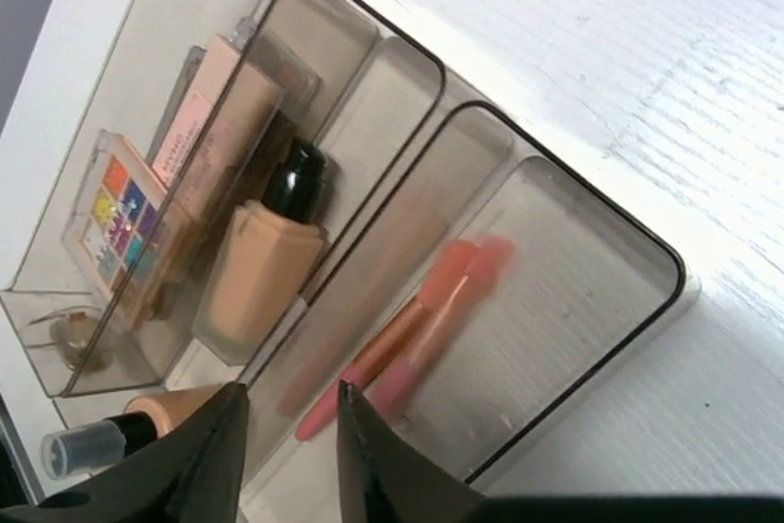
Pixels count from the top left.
1. Is it false that the multicolour palette sits right of the photo's centre?
Yes.
2. In a right-to-left scan of the image, is the multicolour palette met after or before the midpoint?
After.
